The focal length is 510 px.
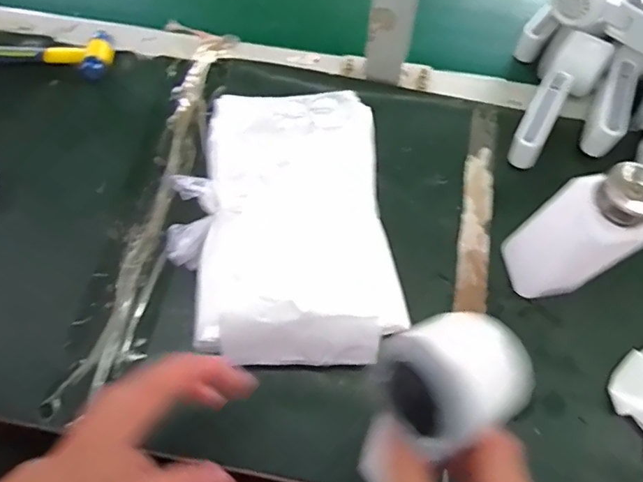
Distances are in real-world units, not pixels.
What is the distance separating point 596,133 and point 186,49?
46.2 cm

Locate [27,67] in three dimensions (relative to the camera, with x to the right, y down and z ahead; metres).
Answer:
(-0.328, -0.194, 0.561)

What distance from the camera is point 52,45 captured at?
0.577 metres

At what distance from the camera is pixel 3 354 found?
1.903 feet

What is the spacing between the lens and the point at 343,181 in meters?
0.470

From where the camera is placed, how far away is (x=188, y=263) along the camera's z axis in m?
0.458

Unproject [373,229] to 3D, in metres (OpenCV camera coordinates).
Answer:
(0.048, -0.010, 0.462)

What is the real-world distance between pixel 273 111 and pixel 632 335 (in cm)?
38.4

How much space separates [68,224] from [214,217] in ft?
0.717

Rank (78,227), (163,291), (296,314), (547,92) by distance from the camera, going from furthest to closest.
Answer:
(78,227), (547,92), (163,291), (296,314)

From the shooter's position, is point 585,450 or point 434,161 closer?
point 585,450

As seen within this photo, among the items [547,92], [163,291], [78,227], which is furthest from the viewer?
[78,227]

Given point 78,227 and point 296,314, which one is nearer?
point 296,314

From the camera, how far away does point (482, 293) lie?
1.572 feet

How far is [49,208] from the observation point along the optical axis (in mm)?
568

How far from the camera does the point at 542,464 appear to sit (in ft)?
1.391

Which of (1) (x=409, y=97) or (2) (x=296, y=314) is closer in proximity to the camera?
(2) (x=296, y=314)

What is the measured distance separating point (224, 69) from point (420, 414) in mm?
450

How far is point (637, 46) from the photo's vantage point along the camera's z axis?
51.5 centimetres

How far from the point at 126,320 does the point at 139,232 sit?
9.1 cm

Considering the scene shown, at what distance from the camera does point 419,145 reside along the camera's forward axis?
52.9 cm

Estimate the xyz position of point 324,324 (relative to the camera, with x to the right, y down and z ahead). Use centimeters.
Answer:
(0.2, 6.8, 41.5)

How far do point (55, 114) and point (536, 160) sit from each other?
1.729ft
